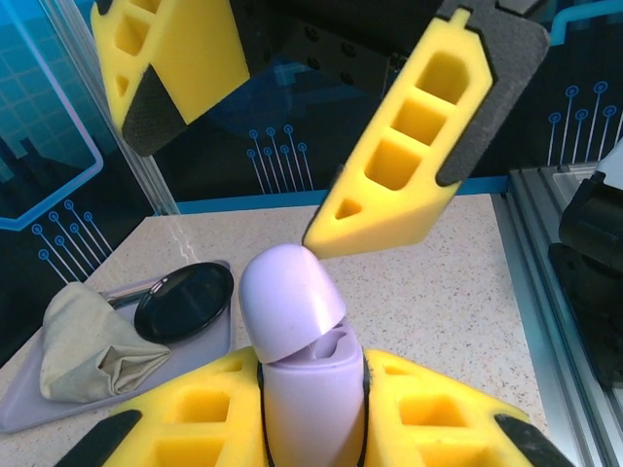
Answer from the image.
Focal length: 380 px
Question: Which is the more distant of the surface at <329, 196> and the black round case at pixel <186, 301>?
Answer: The black round case at pixel <186, 301>

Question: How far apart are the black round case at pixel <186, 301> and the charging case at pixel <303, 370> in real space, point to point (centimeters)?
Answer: 52.3 cm

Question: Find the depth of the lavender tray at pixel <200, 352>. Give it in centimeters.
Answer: 48.3 cm

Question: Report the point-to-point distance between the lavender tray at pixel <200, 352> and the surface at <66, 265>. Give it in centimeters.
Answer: 35.5 cm

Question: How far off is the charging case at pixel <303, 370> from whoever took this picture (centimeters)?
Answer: 6.8 cm

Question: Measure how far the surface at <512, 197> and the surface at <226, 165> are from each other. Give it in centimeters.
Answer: 54.6 cm

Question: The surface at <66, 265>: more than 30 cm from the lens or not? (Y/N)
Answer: Y

